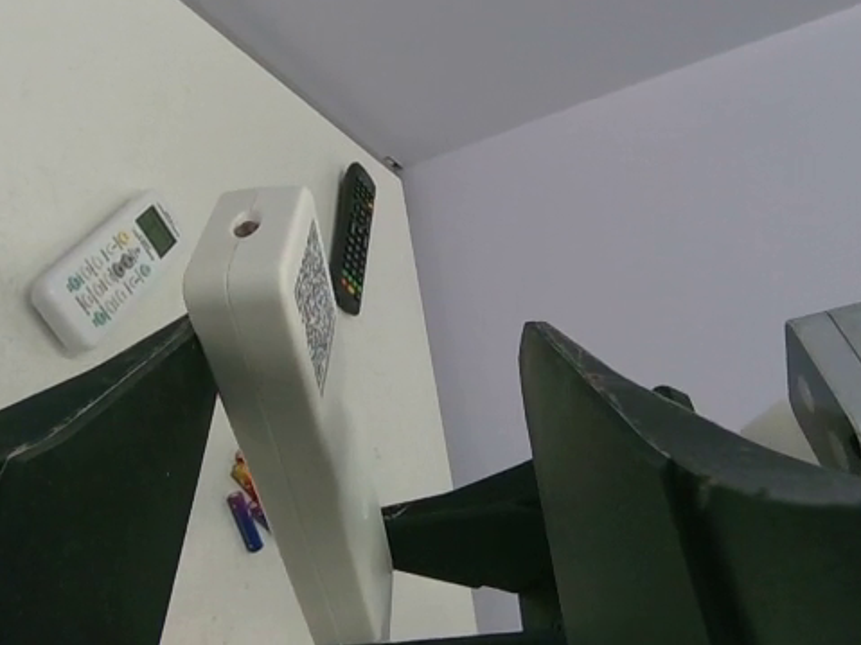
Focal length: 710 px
Along the line the hand is pointing, how far ahead of the fingertips does the white remote control located at (97, 282) lie? Roughly is fine. Reply in plain English.

Estimated 16 centimetres.

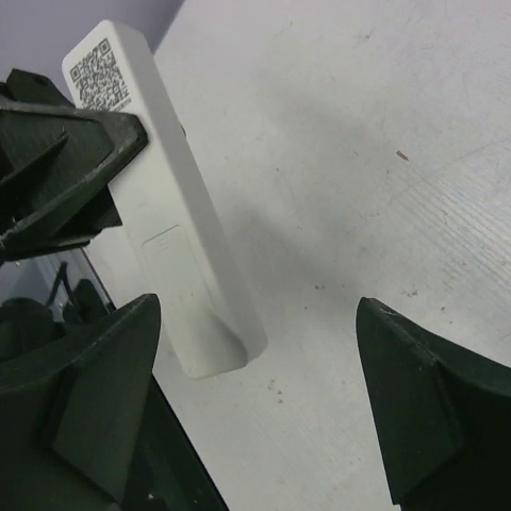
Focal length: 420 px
Along the line the hand is pointing, how far ahead of the fingertips does the QR-code label lie? Roughly is fine. Reply in plain English.

Estimated 9 centimetres.

